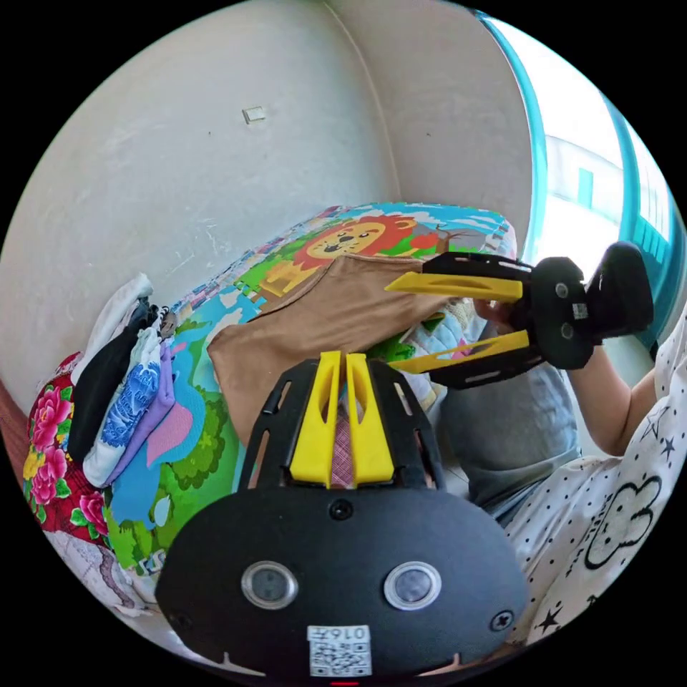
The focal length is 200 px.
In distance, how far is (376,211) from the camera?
2.683 ft

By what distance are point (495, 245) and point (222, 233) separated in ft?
4.21

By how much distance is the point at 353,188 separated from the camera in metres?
1.32

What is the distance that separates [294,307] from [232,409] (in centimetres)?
24.4

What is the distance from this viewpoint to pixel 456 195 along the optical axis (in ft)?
4.24

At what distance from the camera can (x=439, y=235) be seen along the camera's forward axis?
1.633ft

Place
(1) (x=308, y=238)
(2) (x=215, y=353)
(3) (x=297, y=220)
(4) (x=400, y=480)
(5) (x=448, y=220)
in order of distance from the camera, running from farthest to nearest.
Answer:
(3) (x=297, y=220) → (1) (x=308, y=238) → (5) (x=448, y=220) → (2) (x=215, y=353) → (4) (x=400, y=480)

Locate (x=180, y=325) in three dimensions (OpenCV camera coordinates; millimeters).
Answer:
(-726, -106, 707)

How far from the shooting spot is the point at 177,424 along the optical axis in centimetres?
33.8

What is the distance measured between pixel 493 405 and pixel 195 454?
61.3 cm

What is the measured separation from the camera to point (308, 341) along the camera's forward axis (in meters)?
0.34

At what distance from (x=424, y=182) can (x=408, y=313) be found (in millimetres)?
1952

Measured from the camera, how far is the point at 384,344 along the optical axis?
307 mm

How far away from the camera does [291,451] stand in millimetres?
67

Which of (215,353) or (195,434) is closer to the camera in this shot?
(195,434)

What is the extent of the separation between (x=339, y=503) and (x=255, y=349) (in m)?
0.37

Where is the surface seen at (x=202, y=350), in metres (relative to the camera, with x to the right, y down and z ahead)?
(-0.415, 0.003, 0.496)

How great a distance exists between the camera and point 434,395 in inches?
13.01

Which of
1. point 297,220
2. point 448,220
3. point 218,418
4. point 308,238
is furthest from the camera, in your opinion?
point 297,220

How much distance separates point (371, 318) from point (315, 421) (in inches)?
10.80

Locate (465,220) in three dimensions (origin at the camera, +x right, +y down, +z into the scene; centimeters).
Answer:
(41.0, -43.9, 53.0)

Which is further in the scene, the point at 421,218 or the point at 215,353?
the point at 421,218

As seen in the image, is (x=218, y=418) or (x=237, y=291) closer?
(x=218, y=418)
